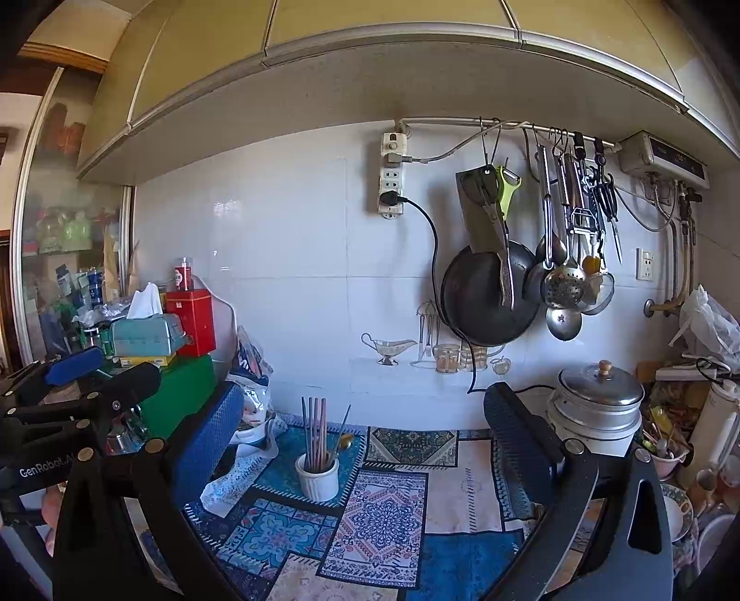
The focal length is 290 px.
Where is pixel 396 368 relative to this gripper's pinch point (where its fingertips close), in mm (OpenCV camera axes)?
(85, 119, 562)

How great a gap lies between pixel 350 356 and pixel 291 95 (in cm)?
61.9

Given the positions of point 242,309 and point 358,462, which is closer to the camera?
point 358,462

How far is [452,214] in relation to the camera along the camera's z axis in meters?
0.598

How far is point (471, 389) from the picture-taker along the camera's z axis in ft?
2.155

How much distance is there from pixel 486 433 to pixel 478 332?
312 millimetres

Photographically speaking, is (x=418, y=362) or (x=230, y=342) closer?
(x=418, y=362)

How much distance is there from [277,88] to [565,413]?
86.0 cm

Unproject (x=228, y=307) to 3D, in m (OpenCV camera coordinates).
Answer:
(-0.391, 0.005, 0.771)

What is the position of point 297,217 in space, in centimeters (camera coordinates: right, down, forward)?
(-16.3, -22.2, 68.1)

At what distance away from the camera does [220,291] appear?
0.769 m

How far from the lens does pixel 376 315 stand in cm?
67.9

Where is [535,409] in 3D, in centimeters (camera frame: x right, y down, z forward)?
(46.2, 27.6, 62.2)

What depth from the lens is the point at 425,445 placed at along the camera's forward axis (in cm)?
68.0

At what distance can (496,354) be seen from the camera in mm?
630

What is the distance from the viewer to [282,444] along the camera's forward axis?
731 millimetres

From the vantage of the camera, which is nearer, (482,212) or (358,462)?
(482,212)

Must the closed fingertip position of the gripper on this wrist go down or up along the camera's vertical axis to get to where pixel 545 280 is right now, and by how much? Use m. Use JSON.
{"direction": "up", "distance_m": 0.088}

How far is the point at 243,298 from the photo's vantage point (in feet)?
2.474

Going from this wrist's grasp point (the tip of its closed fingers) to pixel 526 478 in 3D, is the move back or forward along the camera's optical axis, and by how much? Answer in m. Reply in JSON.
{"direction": "back", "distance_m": 0.061}

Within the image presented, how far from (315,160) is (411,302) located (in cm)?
42.6

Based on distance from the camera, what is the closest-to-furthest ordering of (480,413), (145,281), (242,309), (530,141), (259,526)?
(259,526) → (530,141) → (480,413) → (242,309) → (145,281)

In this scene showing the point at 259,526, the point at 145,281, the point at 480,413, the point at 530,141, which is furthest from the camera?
the point at 145,281

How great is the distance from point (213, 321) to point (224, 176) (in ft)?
1.446

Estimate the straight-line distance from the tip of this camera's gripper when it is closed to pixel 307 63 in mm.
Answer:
494

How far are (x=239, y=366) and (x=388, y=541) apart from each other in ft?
1.733

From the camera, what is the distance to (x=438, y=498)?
0.518 m
